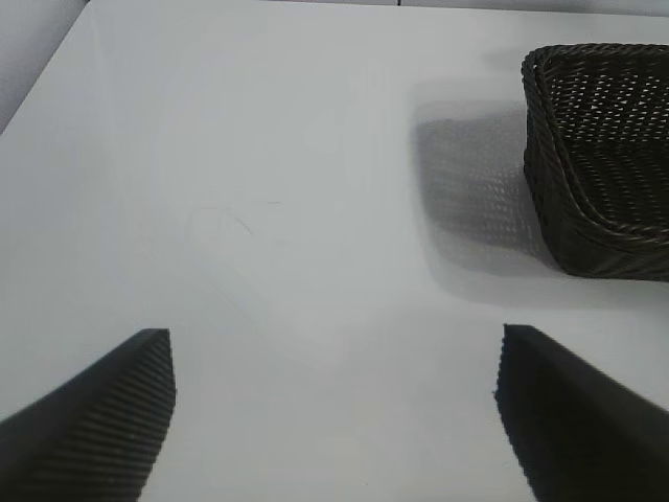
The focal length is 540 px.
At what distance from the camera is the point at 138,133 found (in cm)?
50.8

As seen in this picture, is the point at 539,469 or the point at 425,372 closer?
the point at 539,469

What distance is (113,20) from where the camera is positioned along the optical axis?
622mm

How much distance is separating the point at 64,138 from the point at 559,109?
1.467 feet

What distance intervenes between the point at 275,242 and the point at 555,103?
10.65 inches

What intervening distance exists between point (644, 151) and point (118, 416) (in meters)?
0.531

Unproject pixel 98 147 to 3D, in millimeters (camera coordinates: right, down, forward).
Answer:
(-220, -82, 494)

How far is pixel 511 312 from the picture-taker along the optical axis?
401 mm

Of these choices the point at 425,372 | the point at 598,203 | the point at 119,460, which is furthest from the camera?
the point at 598,203

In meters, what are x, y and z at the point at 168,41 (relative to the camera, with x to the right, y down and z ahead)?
(-0.190, -0.218, 0.600)

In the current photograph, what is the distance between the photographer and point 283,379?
14.32 inches

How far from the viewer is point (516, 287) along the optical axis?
0.415 m

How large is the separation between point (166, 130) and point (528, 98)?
0.323m

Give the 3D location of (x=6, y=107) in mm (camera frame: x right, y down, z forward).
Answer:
(-337, -132, 549)

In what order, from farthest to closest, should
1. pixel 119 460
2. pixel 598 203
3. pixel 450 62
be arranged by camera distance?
1. pixel 450 62
2. pixel 598 203
3. pixel 119 460

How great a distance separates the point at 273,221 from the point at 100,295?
14.2 centimetres

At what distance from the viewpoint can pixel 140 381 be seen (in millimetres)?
101

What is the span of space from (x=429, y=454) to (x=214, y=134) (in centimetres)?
33.8

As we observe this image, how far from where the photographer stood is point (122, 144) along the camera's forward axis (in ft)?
1.633

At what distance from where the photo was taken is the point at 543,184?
0.424m

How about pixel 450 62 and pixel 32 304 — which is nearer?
pixel 32 304

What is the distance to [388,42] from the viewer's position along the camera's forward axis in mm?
612

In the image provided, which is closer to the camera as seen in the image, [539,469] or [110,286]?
[539,469]
